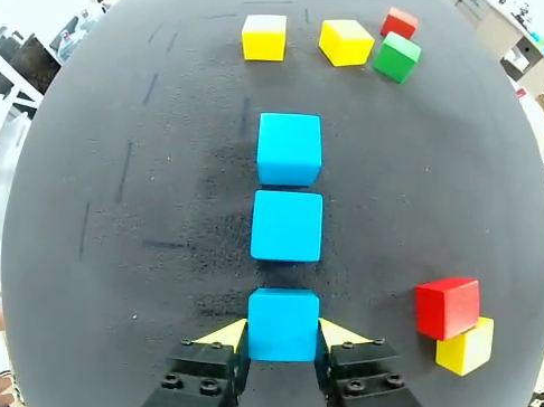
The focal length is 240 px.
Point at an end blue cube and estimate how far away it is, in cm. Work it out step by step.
Location: (283, 324)
Edges: (247, 325), (318, 325)
Apparent size = 318 - 247 = 71 px
Actual size: about 3.0 cm
Depth = focal length * actual size / apparent size = 240 * 3.0 / 71 = 10.1 cm
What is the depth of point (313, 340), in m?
0.094
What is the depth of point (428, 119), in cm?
14.7
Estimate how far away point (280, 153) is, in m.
0.106
